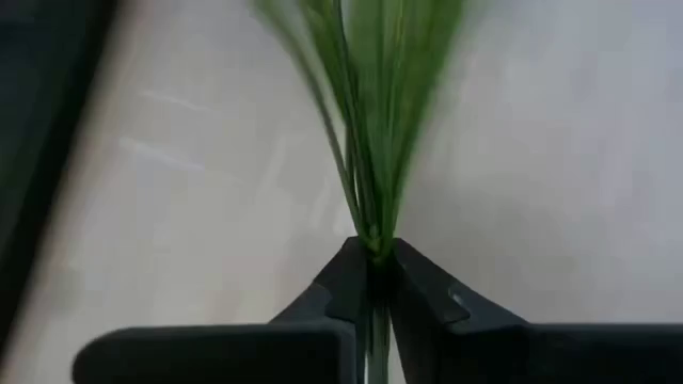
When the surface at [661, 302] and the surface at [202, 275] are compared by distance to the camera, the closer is the surface at [661, 302].
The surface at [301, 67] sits 145 mm from the camera.
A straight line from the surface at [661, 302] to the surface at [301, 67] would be 156 mm long.
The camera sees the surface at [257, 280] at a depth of 145 mm.
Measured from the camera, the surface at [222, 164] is 151 mm away.
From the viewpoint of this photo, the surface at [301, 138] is 144 mm away.
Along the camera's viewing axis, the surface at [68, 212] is 162 mm out.
